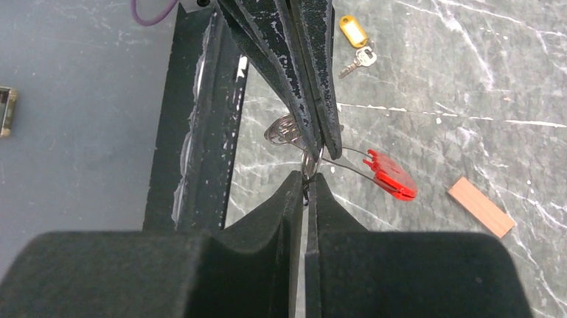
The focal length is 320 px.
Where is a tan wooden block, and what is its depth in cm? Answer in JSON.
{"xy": [481, 206], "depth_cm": 35.8}
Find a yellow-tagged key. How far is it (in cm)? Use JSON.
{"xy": [355, 35], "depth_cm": 41.2}
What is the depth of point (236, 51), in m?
0.44
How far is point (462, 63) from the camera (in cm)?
38.9
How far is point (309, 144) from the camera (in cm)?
12.3
